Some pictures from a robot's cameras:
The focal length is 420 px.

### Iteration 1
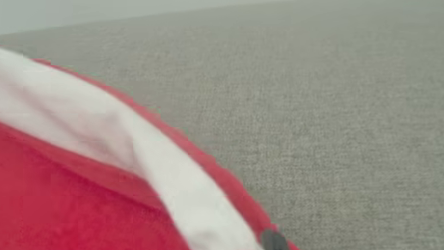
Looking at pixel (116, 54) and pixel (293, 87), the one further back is pixel (116, 54).
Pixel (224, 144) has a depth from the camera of 17.6 cm.
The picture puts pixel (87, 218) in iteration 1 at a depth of 14.3 cm.

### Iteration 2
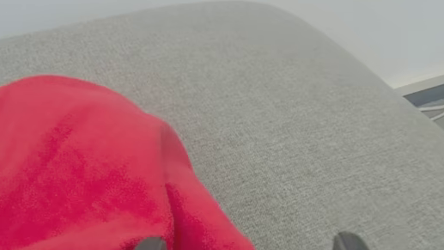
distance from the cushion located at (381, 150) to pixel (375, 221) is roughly 4.4 cm
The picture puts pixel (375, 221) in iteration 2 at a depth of 16.6 cm.
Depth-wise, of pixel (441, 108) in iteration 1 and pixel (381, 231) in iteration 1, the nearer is pixel (381, 231) in iteration 1.
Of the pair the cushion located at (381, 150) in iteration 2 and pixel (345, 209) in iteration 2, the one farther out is the cushion located at (381, 150) in iteration 2.
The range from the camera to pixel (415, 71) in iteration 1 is 20.1 cm.
